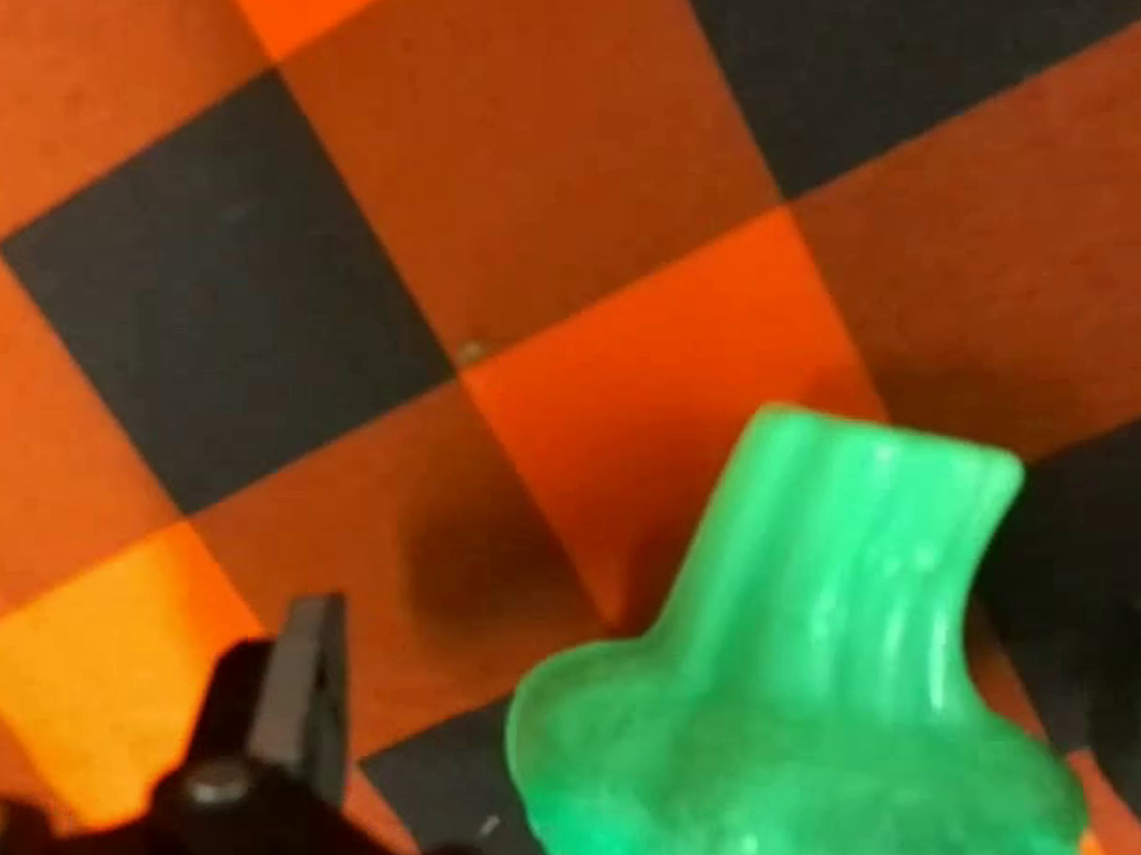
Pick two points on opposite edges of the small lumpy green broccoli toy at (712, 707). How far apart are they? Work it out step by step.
Actual span ≈ 4.8 cm
Opposite edges: (508, 746), (964, 661)
Apparent span = √((964 - 508)² + (746 - 661)²) = 464 px
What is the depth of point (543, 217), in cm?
15.2
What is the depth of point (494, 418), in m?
0.16
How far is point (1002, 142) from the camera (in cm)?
14.3
